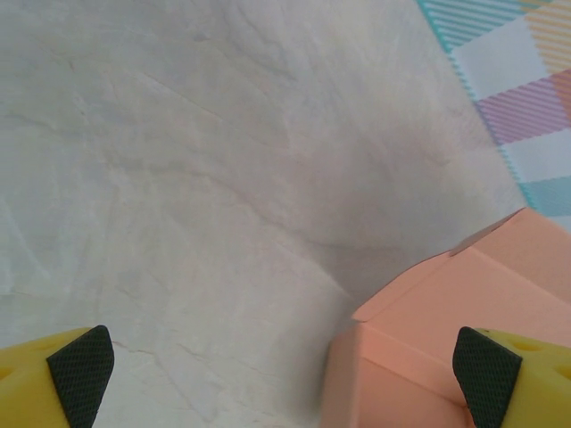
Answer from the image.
[INFO] point (20, 231) distance from lens: 0.178 metres
[INFO] the pale marbled table at (223, 160) distance from viewpoint: 0.250 metres
[INFO] depth of point (240, 248): 0.251 metres
